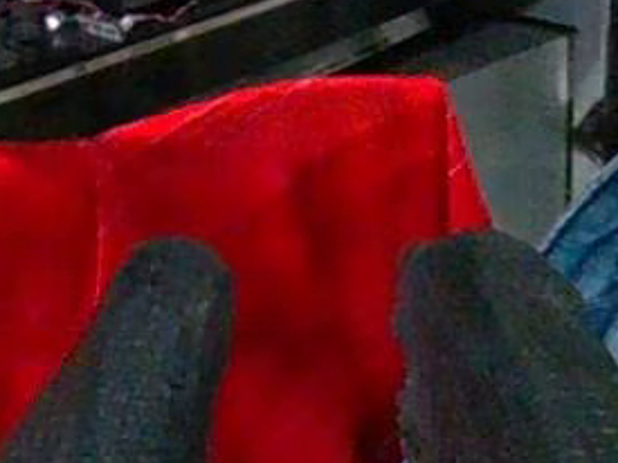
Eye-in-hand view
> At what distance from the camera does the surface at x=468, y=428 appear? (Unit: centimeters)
roughly 7.5 cm
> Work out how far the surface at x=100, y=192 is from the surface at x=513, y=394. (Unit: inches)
roughly 3.7 in
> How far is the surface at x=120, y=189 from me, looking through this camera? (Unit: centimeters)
roughly 15.3 cm
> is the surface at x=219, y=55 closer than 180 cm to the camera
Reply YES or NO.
YES
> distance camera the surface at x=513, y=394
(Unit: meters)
roughly 0.073 m
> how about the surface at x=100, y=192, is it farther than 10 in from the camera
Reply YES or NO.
NO
